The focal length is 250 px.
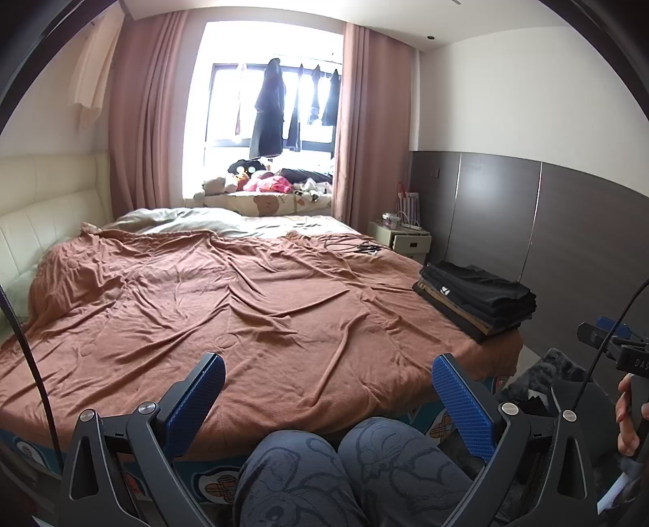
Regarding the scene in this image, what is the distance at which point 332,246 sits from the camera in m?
1.26

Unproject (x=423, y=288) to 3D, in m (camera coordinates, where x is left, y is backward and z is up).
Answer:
(-0.334, -0.812, -0.026)

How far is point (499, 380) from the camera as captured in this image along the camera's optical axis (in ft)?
2.12

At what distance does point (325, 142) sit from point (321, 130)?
164mm

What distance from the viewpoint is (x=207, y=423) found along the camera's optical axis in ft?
1.06

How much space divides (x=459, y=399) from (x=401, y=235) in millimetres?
1889

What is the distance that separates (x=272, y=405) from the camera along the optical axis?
384 mm

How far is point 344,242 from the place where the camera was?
1.30 m

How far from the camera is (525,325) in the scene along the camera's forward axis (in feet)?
4.05

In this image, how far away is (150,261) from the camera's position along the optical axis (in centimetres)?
90.2

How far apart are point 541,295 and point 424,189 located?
4.455 feet

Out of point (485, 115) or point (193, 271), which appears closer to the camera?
point (193, 271)

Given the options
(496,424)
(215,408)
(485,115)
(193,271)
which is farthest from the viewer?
(485,115)

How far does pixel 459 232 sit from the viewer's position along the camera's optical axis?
1740 millimetres

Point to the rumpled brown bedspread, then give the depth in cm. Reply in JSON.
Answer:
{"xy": [243, 300], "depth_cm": 72.5}

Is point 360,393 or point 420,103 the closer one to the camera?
point 360,393

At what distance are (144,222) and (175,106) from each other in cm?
105.2

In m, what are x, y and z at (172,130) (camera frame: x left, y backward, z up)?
(1.186, -1.394, 1.164)
